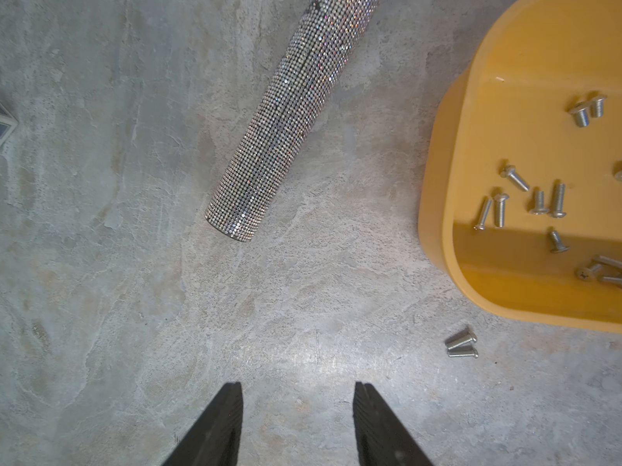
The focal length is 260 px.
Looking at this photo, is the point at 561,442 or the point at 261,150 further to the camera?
the point at 561,442

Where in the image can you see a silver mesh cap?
[291,109]

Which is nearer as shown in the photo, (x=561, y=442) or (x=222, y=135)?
(x=222, y=135)

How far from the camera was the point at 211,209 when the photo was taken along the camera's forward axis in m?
0.177

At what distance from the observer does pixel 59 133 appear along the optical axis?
7.88 inches

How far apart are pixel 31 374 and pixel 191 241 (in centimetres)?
19.0

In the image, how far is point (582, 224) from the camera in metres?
0.208

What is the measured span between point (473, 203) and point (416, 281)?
0.070m

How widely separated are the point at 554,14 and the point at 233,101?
19.5 cm

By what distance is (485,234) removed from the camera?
0.208 meters

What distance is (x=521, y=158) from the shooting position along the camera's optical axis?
20.2 cm

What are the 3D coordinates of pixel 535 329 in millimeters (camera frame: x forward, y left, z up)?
(221, -185, -75)

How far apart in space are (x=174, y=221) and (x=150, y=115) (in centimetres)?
7.8

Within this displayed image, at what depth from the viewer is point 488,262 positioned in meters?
0.211

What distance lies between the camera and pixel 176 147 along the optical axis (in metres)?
0.203

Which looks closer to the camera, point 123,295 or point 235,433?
point 235,433

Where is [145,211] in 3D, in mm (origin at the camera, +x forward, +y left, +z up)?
(207, 135, 16)

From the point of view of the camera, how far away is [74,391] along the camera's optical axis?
8.72 inches
